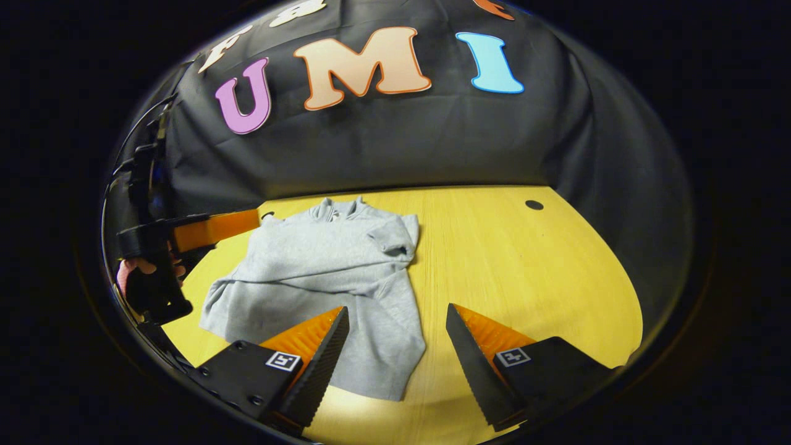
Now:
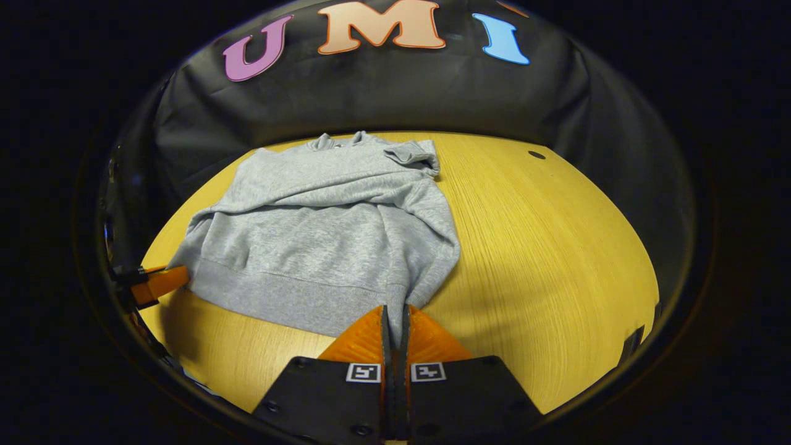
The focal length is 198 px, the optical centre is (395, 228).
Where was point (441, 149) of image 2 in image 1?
[429, 215]
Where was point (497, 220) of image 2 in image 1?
hidden
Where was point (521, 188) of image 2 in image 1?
[498, 264]
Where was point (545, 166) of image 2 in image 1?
[539, 221]
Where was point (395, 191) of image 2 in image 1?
[366, 288]
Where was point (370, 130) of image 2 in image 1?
[370, 188]
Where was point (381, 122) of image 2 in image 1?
[379, 181]
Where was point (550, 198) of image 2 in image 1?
[530, 270]
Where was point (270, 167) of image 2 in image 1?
[275, 243]
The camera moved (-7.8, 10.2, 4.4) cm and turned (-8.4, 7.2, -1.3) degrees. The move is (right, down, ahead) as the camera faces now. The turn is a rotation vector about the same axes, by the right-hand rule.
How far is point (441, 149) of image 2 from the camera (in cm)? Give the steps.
Match in image 1: (429, 215)
Lens distortion: too large to triangulate
Depth by eye ≈ 40.2 cm
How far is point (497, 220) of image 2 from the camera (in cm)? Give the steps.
Match in image 1: hidden, so can't triangulate
Depth by eye ≈ 22.2 cm
